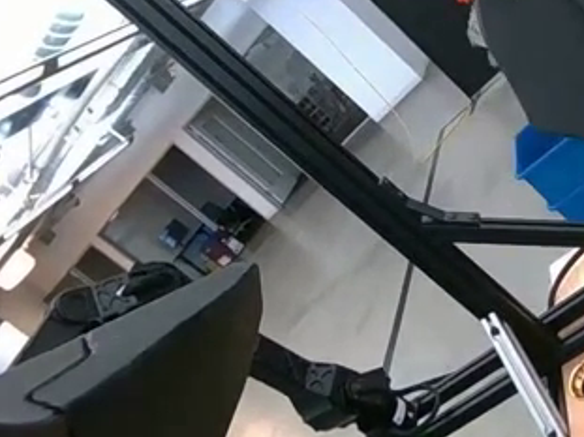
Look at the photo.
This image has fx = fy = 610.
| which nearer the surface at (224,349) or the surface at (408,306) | The surface at (224,349). |
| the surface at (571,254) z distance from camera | 77cm. |
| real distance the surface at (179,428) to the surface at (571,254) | 78cm. |
